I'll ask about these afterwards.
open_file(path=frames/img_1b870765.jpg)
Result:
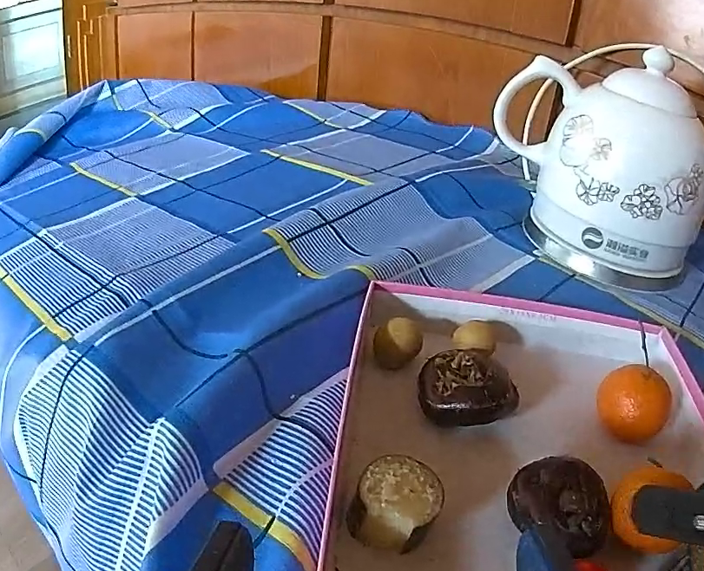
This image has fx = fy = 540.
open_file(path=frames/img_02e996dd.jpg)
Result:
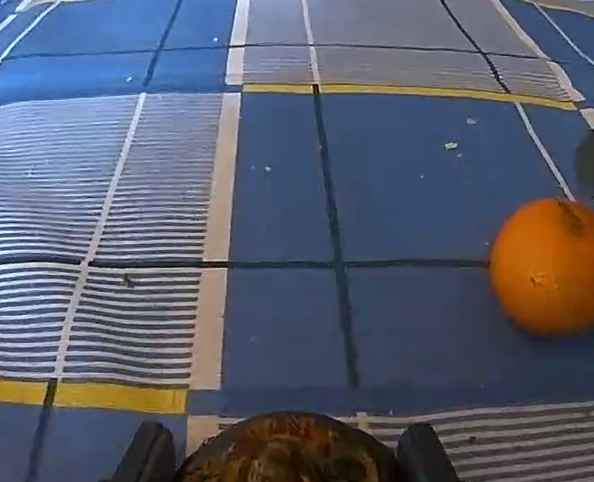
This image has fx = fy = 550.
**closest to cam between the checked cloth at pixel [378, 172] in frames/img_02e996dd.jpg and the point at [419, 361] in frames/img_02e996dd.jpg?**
The point at [419, 361] in frames/img_02e996dd.jpg is closest.

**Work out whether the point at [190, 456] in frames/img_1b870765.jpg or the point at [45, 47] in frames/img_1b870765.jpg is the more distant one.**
That would be the point at [45, 47] in frames/img_1b870765.jpg.

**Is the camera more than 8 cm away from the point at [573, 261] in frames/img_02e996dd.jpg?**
Yes.

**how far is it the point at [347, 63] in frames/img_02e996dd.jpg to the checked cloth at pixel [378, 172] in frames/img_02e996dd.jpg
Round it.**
I'd say 9 cm.

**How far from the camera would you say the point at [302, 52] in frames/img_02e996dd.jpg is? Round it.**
Roughly 27 cm from the viewpoint.

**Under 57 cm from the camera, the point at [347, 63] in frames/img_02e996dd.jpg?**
Yes.

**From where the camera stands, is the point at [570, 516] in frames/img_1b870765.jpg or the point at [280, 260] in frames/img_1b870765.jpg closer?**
The nearer one is the point at [570, 516] in frames/img_1b870765.jpg.

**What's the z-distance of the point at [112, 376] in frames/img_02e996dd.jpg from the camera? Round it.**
The depth is 13 cm.

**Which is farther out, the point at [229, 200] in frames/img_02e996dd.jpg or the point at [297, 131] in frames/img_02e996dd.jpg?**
The point at [297, 131] in frames/img_02e996dd.jpg.

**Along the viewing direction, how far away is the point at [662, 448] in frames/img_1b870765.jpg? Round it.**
Somewhere near 24 cm.

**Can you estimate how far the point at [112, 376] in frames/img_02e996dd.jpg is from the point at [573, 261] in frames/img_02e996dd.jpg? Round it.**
Roughly 12 cm.

